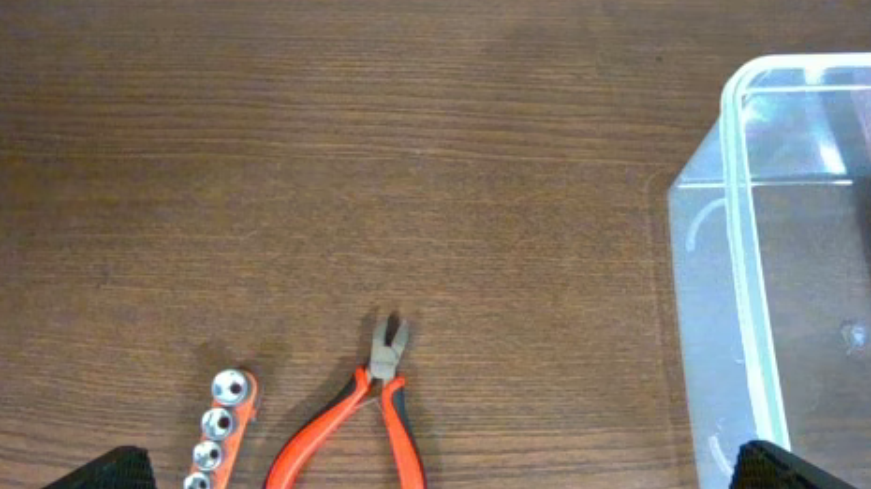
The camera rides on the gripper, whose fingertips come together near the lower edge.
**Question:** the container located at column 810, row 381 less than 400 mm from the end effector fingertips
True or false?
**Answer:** True.

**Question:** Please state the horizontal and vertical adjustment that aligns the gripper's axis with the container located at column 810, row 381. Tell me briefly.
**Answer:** Go 174 mm to the right and 106 mm down.

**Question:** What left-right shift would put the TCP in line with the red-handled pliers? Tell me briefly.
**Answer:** It's 34 mm to the left.

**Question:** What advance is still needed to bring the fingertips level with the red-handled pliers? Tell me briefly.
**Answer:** 159 mm or so.

